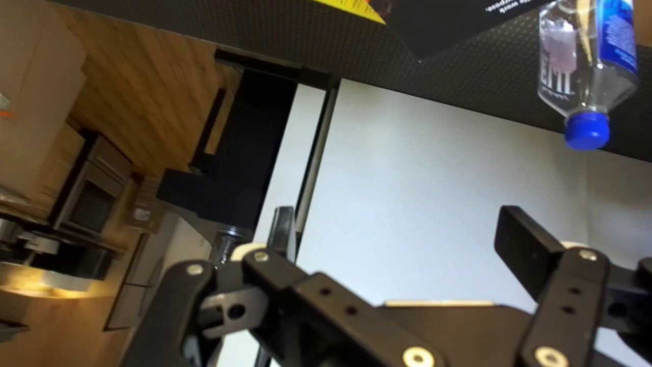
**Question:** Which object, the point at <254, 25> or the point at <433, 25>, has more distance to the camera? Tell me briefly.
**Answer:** The point at <254, 25>.

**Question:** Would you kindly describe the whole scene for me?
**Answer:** The view is tilted and shows a smooth white surface with a dark textured strip along its upper side, and black gripper fingers reach in from the bottom. A clear bottle and a black item with white lettering are near the top. A room with what looks like a kitchen area is visible on the left.

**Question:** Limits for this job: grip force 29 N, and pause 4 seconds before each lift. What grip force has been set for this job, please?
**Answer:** 29 N

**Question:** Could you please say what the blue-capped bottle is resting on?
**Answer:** The bottle appears to be resting on the dark textured strip.

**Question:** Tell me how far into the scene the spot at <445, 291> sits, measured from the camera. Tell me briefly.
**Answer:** Around 135 cm.

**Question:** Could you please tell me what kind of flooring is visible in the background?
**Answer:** The floor in the background looks like brown wood.

